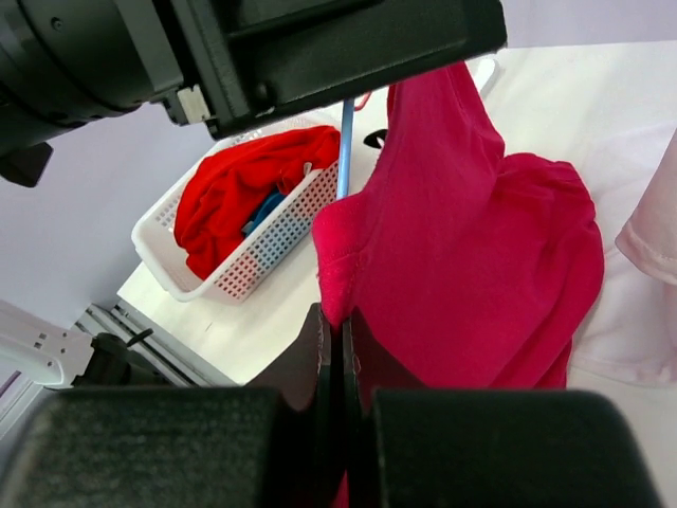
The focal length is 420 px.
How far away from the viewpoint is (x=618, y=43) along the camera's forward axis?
612 millimetres

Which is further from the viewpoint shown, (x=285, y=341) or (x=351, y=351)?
(x=285, y=341)

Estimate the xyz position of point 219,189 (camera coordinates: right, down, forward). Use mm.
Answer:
(-183, -102, 615)

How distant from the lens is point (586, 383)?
0.396 metres

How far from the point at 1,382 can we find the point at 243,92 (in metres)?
0.907

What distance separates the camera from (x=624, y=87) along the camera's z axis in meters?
0.566

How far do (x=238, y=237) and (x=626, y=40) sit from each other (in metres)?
0.649

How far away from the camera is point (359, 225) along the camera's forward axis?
0.135 m

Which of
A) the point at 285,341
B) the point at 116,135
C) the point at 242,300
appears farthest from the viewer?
the point at 116,135

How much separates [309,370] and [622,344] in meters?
0.425

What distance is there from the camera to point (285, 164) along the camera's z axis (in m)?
0.591

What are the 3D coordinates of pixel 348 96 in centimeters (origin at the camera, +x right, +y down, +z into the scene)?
(0.2, -4.8, 12.3)

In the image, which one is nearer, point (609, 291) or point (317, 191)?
point (609, 291)

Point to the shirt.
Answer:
[476,265]

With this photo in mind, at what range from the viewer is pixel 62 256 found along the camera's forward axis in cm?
76.2

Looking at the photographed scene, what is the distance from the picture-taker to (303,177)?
582mm

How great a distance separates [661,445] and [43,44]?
48.2 centimetres

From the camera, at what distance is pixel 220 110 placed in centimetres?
11.2
